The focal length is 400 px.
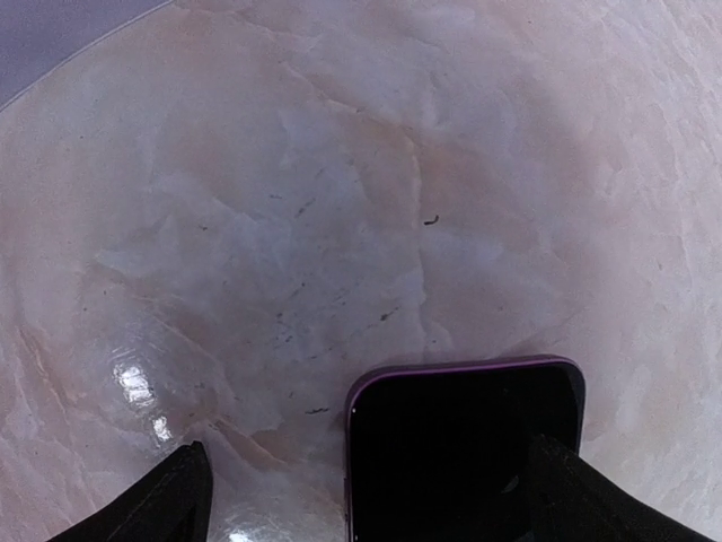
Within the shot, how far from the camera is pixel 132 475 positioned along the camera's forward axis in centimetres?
9.4

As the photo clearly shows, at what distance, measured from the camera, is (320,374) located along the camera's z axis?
0.104 metres

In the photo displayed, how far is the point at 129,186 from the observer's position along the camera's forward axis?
0.098 m

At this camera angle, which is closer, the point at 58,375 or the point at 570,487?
the point at 570,487

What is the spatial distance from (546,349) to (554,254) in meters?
0.030

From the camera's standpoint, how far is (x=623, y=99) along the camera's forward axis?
12.5 centimetres

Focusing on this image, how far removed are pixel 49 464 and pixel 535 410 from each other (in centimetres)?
15.1

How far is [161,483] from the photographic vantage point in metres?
0.071

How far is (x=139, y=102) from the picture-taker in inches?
3.92

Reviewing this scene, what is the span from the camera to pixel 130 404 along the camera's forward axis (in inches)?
3.75

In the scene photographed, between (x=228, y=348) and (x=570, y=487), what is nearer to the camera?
(x=570, y=487)

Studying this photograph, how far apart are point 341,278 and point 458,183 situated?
0.044 meters

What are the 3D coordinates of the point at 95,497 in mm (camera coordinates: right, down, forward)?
(-83, 70, 91)

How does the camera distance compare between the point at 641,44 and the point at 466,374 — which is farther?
the point at 641,44

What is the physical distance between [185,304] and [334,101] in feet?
0.231

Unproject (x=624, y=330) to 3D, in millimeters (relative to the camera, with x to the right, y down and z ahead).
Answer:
(93, 21, 119)

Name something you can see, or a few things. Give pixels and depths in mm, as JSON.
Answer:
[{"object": "phone", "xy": [463, 442], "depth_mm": 98}]

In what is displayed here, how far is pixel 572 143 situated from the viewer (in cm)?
11.9
